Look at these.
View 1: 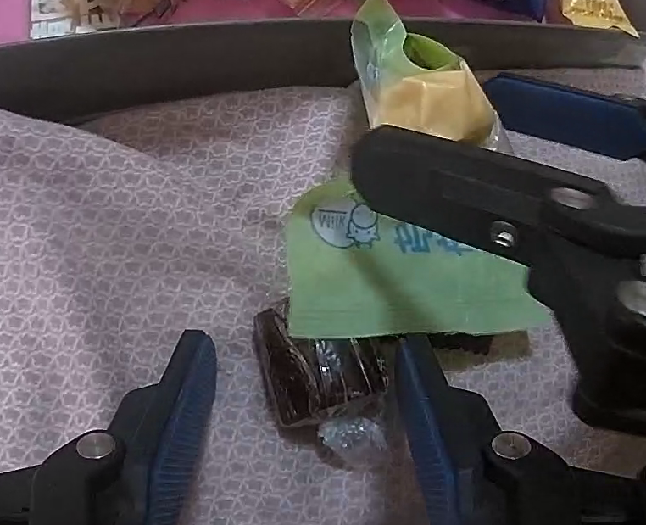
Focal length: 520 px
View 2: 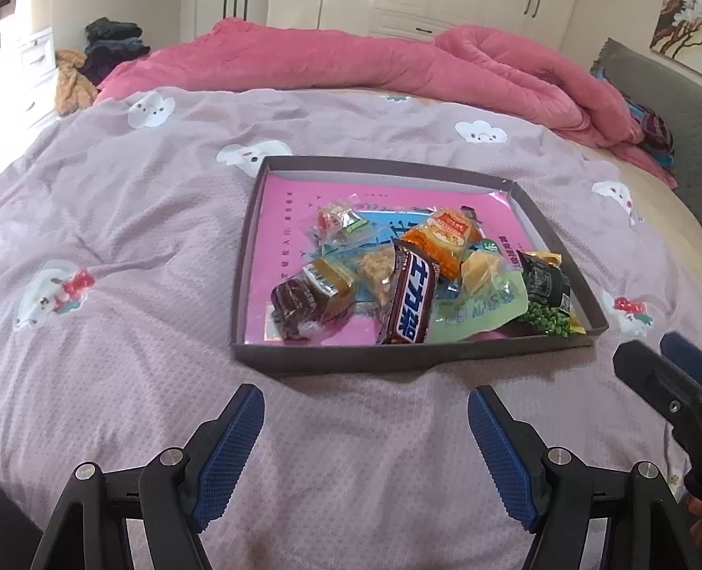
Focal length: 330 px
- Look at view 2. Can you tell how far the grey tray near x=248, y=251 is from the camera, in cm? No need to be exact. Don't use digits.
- twenty-five centimetres
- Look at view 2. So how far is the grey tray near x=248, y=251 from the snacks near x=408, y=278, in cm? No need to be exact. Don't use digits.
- thirteen centimetres
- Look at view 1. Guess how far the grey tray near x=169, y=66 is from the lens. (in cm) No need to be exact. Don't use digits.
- thirteen centimetres
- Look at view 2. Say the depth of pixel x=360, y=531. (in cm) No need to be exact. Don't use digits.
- fourteen centimetres
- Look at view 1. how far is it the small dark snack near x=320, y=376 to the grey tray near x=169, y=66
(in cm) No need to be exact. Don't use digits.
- nine centimetres
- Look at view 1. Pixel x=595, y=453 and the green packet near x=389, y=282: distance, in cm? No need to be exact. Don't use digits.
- ten centimetres
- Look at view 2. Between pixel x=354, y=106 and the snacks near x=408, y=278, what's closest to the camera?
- the snacks near x=408, y=278
